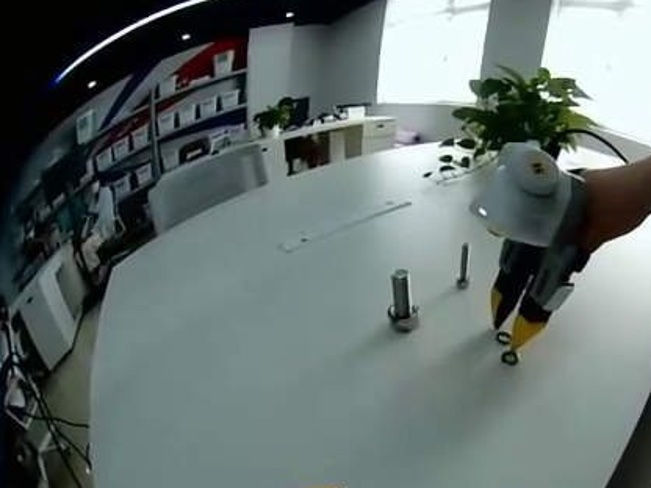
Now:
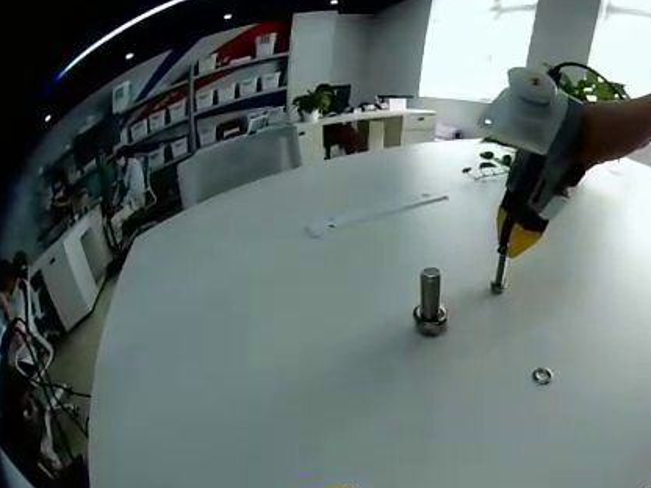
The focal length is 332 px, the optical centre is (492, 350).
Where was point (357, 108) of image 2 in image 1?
[317, 120]
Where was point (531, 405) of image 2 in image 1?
[501, 385]
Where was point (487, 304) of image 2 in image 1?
[454, 299]
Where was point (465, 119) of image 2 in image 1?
[424, 122]
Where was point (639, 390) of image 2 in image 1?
[601, 363]
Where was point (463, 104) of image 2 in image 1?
[421, 107]
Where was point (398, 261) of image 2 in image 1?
[367, 268]
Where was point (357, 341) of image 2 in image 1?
[339, 343]
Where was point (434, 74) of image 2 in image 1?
[391, 79]
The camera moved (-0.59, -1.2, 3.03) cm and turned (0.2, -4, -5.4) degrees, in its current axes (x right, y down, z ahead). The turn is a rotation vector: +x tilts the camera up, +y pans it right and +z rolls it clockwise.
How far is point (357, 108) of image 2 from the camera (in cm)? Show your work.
In image 1: (317, 120)
Lens distortion: too large to triangulate
Depth: about 286.8 cm
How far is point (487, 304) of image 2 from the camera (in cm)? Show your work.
In image 1: (454, 299)
Lens distortion: small
With the camera's turn undone = (454, 299) rotated by (-0.2, 4, 5.4) degrees = (482, 298)
Disparity in y = 298 - 304 = -6 px, too small to triangulate
Depth: about 38.2 cm
